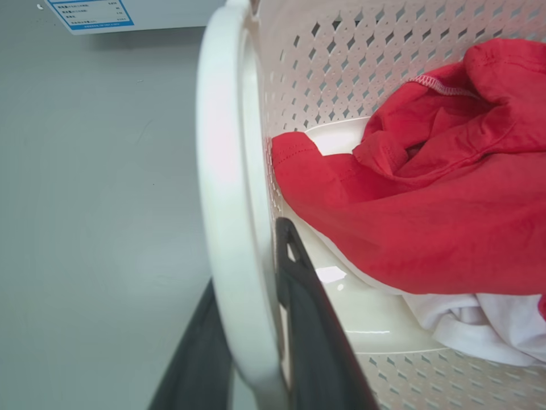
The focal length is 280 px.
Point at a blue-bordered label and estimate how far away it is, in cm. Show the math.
Location: (86, 15)
Endpoints: (58, 15), (128, 15)
Apparent size = 128 - 58 = 70 px
Real size ~ 5.3 cm
Distance from the camera = focal length * real size / apparent size = 280 * 5.3 / 70 = 21.2 cm
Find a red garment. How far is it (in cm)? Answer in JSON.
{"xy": [475, 212], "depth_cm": 14.3}
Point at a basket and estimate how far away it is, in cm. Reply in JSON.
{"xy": [306, 60], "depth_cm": 16.0}
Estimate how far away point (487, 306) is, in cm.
15.7
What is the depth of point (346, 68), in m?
0.173
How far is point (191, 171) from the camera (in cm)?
25.2
